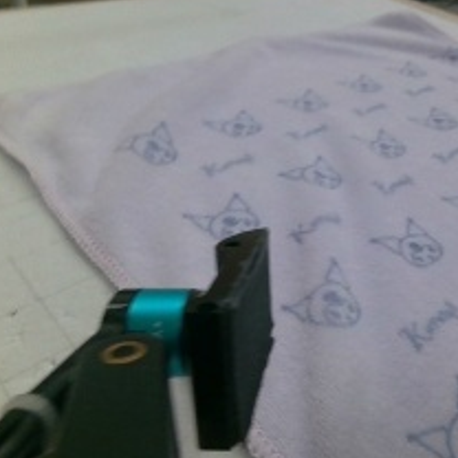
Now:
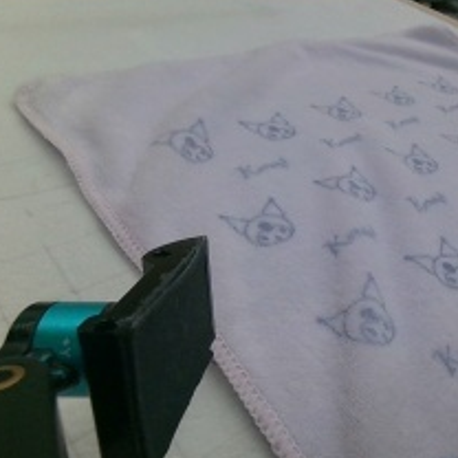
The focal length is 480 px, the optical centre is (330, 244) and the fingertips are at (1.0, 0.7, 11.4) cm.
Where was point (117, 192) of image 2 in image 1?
[81, 200]
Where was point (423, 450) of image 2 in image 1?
[389, 425]
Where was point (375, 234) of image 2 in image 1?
[340, 220]
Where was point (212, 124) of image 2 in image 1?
[175, 126]
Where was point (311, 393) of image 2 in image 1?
[275, 378]
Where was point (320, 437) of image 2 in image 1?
[284, 420]
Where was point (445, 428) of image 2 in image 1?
[411, 402]
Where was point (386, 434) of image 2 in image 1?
[350, 413]
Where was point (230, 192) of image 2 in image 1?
[194, 191]
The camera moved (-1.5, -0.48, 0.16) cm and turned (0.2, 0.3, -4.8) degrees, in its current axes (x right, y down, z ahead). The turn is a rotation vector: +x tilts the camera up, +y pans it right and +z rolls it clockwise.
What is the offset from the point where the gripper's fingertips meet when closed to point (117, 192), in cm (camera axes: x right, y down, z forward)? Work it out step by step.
Match in image 1: (81, 200)
Lens distortion: small
Corrected for the turn = (81, 200) rotated by (-0.2, -0.3, 4.8) degrees = (82, 181)
Disparity in x = 82 - 117 = -35 px
Pixels from centre = 82 - 330 = -248 px
Depth = (focal length * move right - pixels from centre * move ahead) / disparity = (480 * (-1.5) - (-248) * 0.16) / (-35) = (-720 - (-39.68)) / (-35) = -680.32 / (-35) = 19.4 cm
Right of the camera = (x - centre x) * depth / focal length = (117 - 330) * 19.4 / 480 = -8.6 cm
Down from the camera = (y - centre y) * depth / focal length = (192 - 244) * 19.4 / 480 = -2.1 cm
From the fingertips = (right, down, depth) - fingertips = (-8.6, -2.1, 19.4) - (1.0, 0.7, 11.4) = (-9.6, -2.8, 8.0) cm
Between the fingers? no
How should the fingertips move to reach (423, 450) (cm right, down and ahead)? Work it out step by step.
Match in image 1: (389, 425)
Lens distortion: small
Corrected for the turn = (389, 425) rotated by (-0.2, -0.3, 4.8) degrees = (371, 431)
Disparity in x = 371 - 423 = -52 px
Pixels from centre = 371 - 330 = 41 px
Depth = (focal length * move right - pixels from centre * move ahead) / disparity = (480 * (-1.5) - 41 * 0.16) / (-52) = (-720 - 6.56) / (-52) = -726.56 / (-52) = 14.0 cm
Right of the camera = (x - centre x) * depth / focal length = (423 - 330) * 14.0 / 480 = 2.7 cm
Down from the camera = (y - centre y) * depth / focal length = (450 - 244) * 14.0 / 480 = 6.0 cm
From the fingertips = (right, down, depth) - fingertips = (2.7, 6.0, 14.0) - (1.0, 0.7, 11.4) = (1.7, 5.3, 2.6) cm
Between the fingers? no
